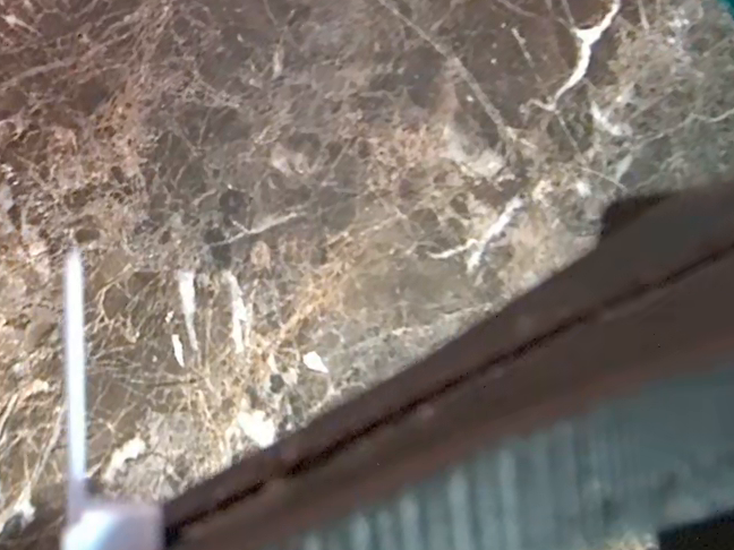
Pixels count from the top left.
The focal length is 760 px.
Given 30 cm, is the spot at pixel <698, 146> nearer the camera than that? Reply YES or NO.
=> NO
depth of the spot at pixel <25, 2>
=> 22.4 cm
Guess how far the spot at pixel <436, 113> is from the lens.
=> 33.8 cm
Depth reading at the spot at pixel <659, 111>?
=> 44.3 cm
The spot at pixel <545, 23> or the spot at pixel <370, 242>, farther from camera?
=> the spot at pixel <545, 23>
Does the spot at pixel <84, 62> sit beyond the 39 cm mark from the camera? Reply YES or NO.
=> NO
Estimate how far the spot at pixel <25, 2> lies from the spot at pixel <698, 146> in the physical scene.
=> 34.4 cm
